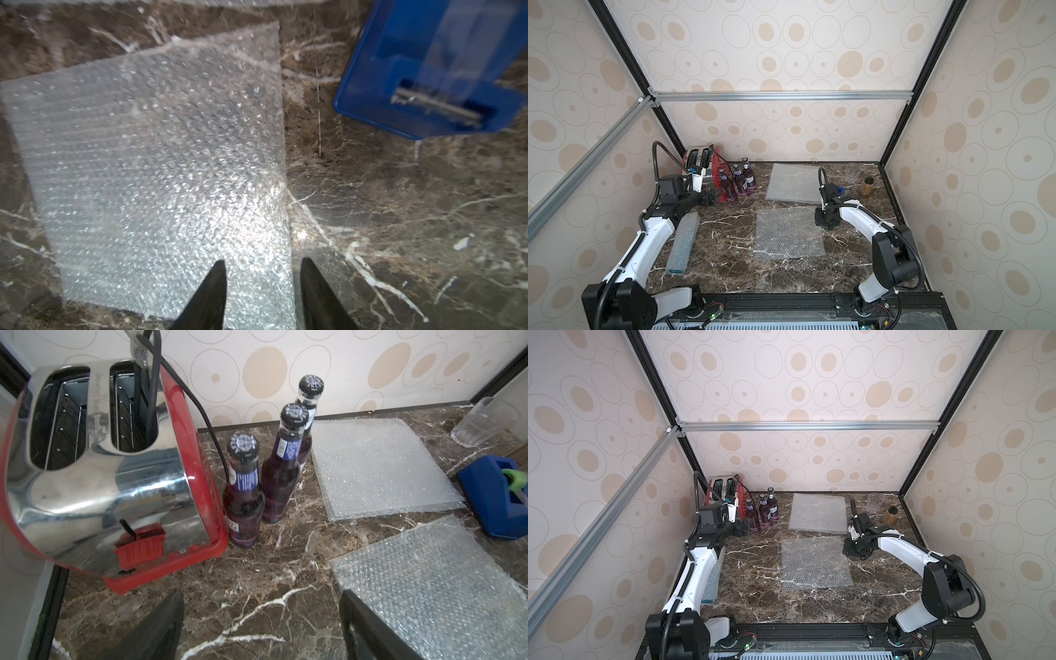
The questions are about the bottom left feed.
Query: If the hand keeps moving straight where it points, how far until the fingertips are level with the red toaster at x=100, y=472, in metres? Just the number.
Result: 0.086
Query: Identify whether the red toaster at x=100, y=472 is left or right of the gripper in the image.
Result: left
